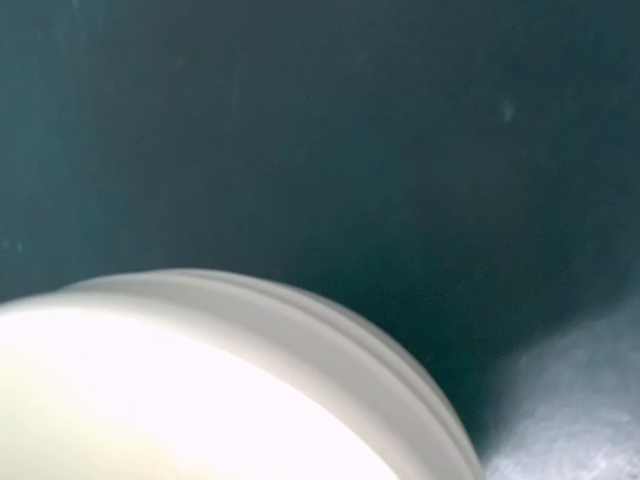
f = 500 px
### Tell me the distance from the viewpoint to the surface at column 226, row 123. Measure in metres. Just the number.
0.14

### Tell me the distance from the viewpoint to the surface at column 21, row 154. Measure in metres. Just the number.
0.18

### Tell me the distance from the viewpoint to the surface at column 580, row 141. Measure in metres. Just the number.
0.10

